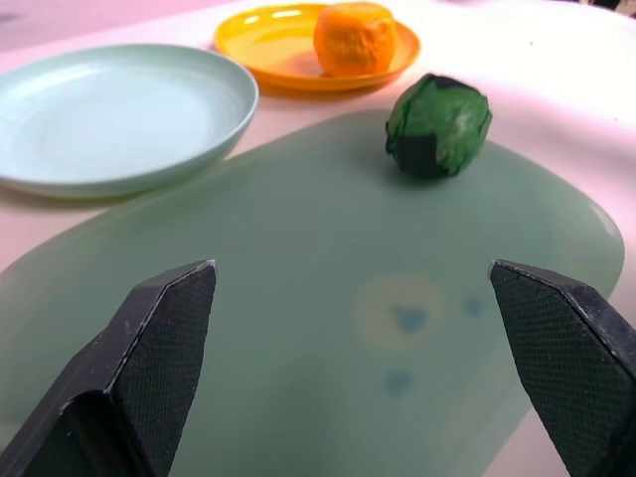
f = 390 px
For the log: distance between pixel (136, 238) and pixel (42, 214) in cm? about 6.4 centimeters
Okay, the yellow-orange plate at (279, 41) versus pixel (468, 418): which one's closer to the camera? pixel (468, 418)
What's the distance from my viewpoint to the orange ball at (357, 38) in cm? about 31.2 centimeters
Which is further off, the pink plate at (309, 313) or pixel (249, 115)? not in view
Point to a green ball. (437, 123)
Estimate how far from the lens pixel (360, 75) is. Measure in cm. about 33.0 centimeters
